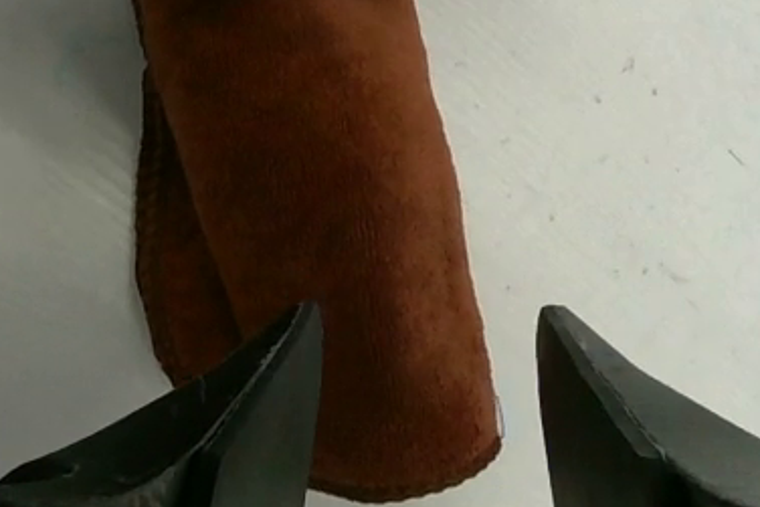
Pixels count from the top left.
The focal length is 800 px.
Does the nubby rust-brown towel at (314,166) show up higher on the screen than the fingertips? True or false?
true
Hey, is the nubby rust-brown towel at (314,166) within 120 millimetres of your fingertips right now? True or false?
true
